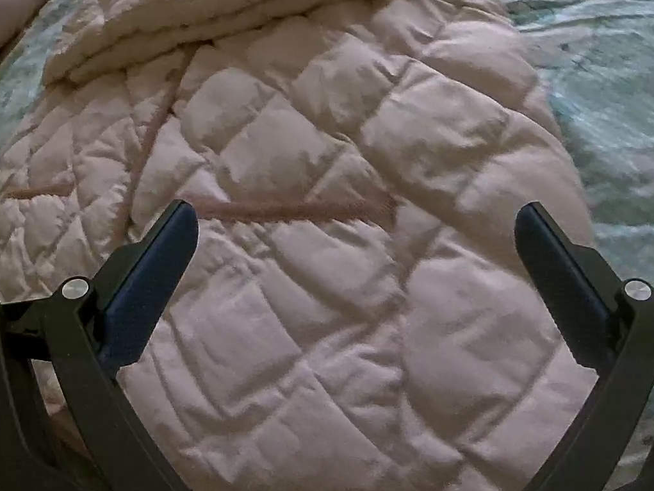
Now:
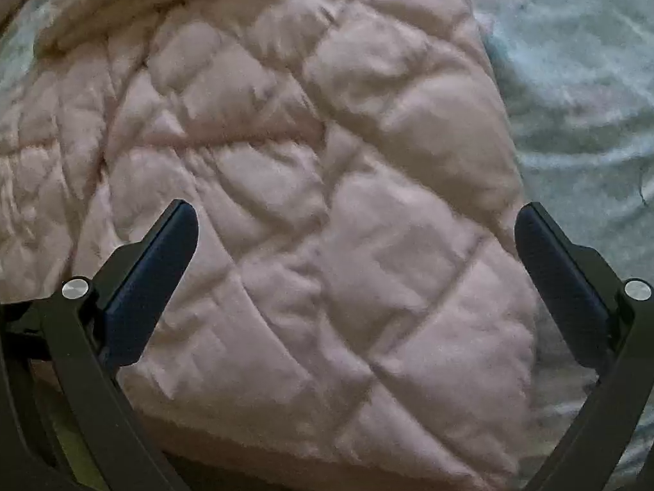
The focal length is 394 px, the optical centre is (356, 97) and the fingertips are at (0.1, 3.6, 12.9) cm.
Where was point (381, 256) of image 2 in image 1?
[469, 345]
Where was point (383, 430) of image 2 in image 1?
out of view
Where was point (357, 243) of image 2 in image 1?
[441, 332]
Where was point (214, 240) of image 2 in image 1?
[275, 326]
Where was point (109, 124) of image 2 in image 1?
[135, 178]
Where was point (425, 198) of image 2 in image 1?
[511, 282]
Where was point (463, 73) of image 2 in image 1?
[541, 146]
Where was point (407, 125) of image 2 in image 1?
[487, 204]
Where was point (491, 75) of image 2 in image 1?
[565, 146]
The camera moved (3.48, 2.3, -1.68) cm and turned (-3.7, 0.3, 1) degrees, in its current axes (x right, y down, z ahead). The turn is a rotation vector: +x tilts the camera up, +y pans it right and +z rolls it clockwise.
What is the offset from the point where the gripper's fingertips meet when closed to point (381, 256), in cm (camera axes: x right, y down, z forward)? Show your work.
In image 1: (469, 345)
Lens distortion: too large to triangulate
Depth ≈ 14.8 cm
Right of the camera ≈ 1.0 cm
Down from the camera ≈ 6.4 cm
Offset = (right, down, depth) − fingertips = (1.0, 6.4, 14.8) − (0.1, 3.6, 12.9) = (0.9, 2.8, 1.9) cm
Between the fingers? no
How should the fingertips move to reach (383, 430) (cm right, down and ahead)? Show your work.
In image 1: out of view, so can't triangulate
Depth ≈ 10.4 cm
Right of the camera ≈ 1.0 cm
Down from the camera ≈ 12.1 cm
Offset = (right, down, depth) − fingertips = (1.0, 12.1, 10.4) − (0.1, 3.6, 12.9) = (0.9, 8.5, -2.5) cm
Between the fingers? no
